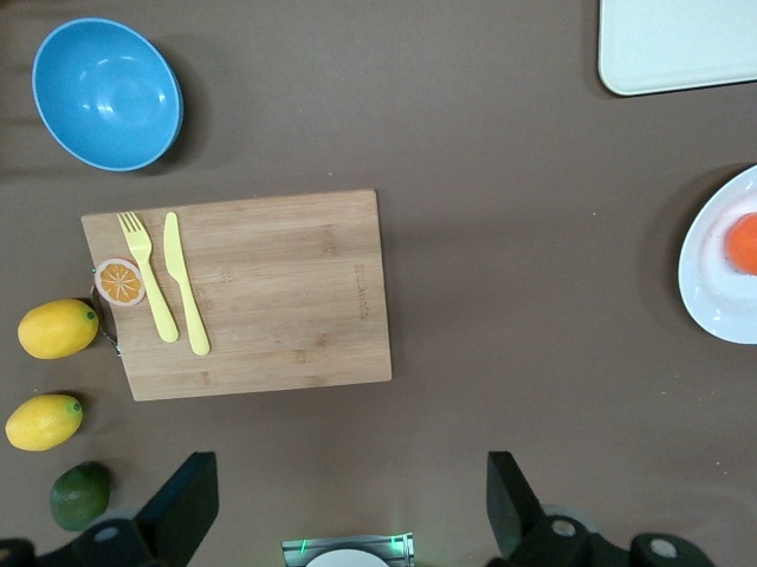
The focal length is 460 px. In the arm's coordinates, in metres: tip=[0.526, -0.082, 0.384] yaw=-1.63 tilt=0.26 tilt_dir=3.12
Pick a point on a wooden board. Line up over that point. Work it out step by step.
Wooden board: pixel (288, 271)
Going straight down, the gripper lands at: (369, 231)
Gap right in the picture ~ -0.095 m
Gap up in the picture ~ -0.044 m
Picture right, in the arm's axes = (cos(yaw), sin(yaw)) = (cos(-1.63), sin(-1.63)) = (-0.059, -0.998)
Picture up, in the arm's axes = (-sin(yaw), cos(yaw)) = (0.998, -0.059)
Move = gap right * picture right + gap up * picture up = -0.095 * (-0.059, -0.998) + (-0.044) * (0.998, -0.059) = (-0.038, 0.097) m
New position = tip + move = (0.526, -0.082) + (-0.038, 0.097) = (0.488, 0.015) m
Distance to move = sqrt((-0.038)**2 + 0.097**2) = 0.104 m
Lined up already (within 0.02 m)? 0.104 >= 0.02, so no
